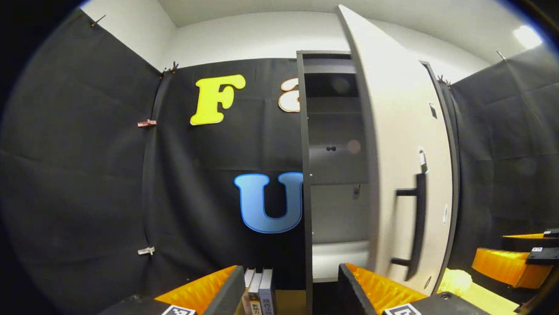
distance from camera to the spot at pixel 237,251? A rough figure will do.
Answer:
83 centimeters.
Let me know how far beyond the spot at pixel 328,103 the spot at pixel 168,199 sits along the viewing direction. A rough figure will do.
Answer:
14 centimeters.
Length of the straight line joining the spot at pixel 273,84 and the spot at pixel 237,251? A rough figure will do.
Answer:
96 centimeters.
